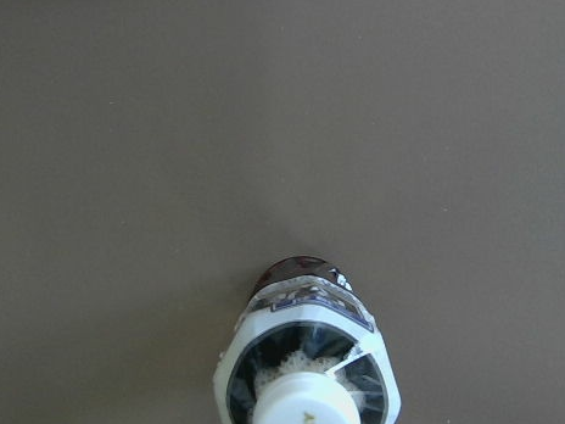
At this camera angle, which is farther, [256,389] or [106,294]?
[106,294]

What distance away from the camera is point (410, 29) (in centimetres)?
35.7

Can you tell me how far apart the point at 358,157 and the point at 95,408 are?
23.4 centimetres

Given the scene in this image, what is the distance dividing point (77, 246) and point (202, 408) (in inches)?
5.19

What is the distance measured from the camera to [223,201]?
36.2 cm

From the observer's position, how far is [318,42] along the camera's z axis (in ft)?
1.178

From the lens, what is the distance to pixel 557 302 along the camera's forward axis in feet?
1.162

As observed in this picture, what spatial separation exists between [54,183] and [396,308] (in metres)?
0.235

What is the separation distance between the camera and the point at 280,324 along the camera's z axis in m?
0.187

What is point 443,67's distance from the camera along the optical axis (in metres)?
0.356

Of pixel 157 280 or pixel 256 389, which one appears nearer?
pixel 256 389

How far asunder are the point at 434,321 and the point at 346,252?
6.9 centimetres

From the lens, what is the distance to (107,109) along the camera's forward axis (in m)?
0.364

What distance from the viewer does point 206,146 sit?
362mm

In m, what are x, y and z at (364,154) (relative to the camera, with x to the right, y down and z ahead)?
(0.052, -0.037, 0.358)

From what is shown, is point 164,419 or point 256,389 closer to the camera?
point 256,389

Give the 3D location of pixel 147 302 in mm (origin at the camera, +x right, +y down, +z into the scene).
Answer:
(-87, 58, 363)

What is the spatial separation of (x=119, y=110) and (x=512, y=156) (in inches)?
9.92

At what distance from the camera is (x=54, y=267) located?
366mm

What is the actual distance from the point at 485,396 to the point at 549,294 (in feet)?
0.245

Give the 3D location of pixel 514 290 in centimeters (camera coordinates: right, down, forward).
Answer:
(14.4, 4.9, 35.5)
